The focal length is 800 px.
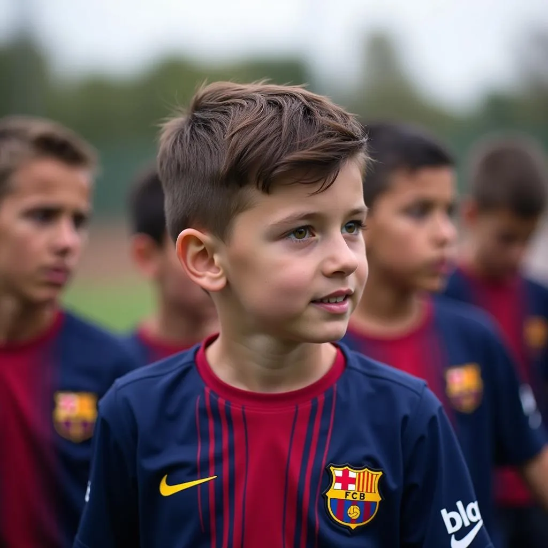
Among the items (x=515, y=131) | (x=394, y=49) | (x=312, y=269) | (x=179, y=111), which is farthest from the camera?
(x=394, y=49)

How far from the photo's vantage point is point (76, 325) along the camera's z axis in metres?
3.52

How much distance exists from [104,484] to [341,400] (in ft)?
2.41

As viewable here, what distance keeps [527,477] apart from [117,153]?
77.0ft

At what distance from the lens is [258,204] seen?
7.12ft

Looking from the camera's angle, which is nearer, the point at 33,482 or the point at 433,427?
the point at 433,427

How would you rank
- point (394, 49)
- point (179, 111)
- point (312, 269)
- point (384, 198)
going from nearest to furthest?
point (312, 269)
point (179, 111)
point (384, 198)
point (394, 49)

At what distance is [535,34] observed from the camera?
3003 cm

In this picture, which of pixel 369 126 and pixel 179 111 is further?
pixel 369 126

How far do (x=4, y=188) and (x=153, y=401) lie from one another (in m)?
1.66

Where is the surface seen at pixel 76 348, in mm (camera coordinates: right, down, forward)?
(-841, 316, 3416)

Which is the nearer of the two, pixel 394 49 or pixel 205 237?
pixel 205 237

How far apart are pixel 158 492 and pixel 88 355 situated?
1.23 metres

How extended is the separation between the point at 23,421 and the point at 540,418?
8.48 feet

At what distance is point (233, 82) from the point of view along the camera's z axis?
8.71 ft

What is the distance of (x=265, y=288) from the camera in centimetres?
217

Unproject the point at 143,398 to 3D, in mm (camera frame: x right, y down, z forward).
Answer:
(-383, 366, 2357)

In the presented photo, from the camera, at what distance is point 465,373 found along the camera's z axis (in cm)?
331

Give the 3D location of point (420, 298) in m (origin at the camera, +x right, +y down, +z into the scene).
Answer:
(0.71, 0.12, 3.88)

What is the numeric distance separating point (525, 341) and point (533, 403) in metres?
0.76

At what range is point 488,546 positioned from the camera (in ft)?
7.48

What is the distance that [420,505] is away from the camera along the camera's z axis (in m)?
2.25

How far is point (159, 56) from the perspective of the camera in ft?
100
